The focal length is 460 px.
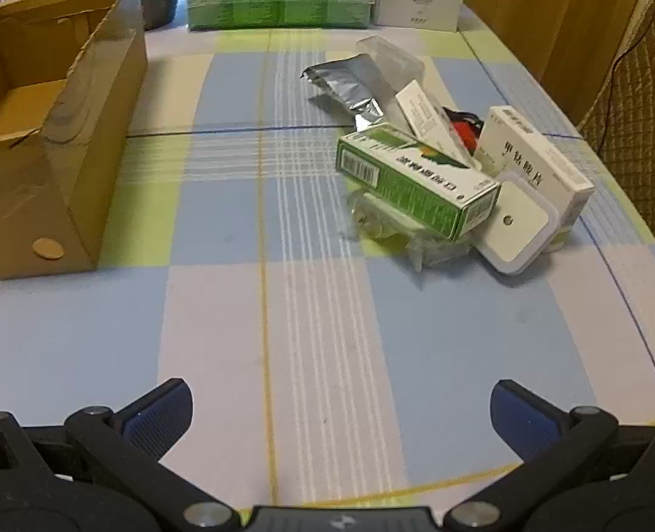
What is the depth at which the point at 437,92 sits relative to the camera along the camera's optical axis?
0.509 m

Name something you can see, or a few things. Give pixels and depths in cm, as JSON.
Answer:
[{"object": "white square case", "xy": [520, 222], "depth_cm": 31.8}, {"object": "tall white box", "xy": [535, 154], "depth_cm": 31.3}, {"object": "green medicine box", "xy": [416, 180], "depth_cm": 30.3}, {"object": "silver foil pouch", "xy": [343, 86], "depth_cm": 40.0}]

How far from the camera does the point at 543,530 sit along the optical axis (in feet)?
0.168

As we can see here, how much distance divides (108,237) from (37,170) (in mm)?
111

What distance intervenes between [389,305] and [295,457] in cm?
12.5

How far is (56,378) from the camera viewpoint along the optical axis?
25.9 cm

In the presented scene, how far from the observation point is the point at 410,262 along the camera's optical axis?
0.342 meters

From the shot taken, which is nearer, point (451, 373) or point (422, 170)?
point (451, 373)

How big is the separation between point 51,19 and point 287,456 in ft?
1.772

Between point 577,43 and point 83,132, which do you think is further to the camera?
point 577,43

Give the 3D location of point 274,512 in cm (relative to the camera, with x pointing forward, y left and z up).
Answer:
(6.0, 0.8, -3.6)

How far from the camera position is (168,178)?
38.6 cm

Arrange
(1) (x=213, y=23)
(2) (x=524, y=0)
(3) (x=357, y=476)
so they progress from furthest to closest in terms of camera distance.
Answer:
(2) (x=524, y=0) > (1) (x=213, y=23) > (3) (x=357, y=476)

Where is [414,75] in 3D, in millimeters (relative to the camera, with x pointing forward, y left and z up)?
(445, -90, 200)

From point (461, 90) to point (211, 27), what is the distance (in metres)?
0.357

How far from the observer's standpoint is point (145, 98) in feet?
1.527

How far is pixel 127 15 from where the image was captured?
1.271 ft

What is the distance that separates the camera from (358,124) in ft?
1.267
